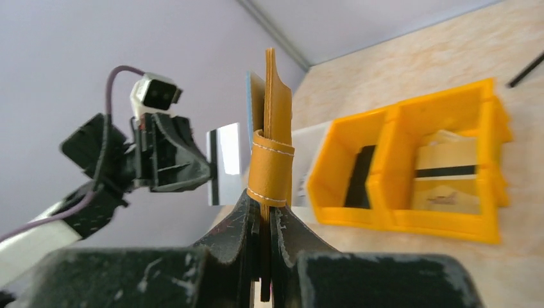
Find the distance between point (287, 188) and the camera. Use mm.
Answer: 114 mm
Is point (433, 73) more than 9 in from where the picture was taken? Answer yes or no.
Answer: Yes
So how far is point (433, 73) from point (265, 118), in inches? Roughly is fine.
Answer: 20 in
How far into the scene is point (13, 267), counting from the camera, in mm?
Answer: 381 mm
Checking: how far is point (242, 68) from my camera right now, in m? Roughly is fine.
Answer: 0.88 m
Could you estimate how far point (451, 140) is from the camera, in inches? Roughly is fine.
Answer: 15 in
